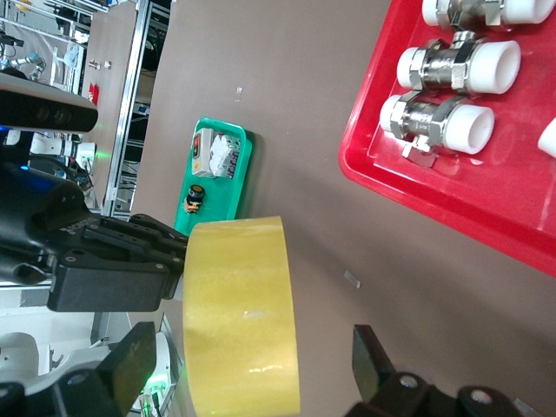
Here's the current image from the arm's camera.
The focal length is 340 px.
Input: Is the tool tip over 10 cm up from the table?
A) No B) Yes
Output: B
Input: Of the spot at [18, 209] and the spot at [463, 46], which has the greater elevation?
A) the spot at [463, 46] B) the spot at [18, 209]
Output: B
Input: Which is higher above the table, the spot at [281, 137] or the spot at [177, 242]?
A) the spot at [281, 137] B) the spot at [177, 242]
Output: B
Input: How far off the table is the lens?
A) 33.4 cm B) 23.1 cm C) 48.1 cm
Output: A
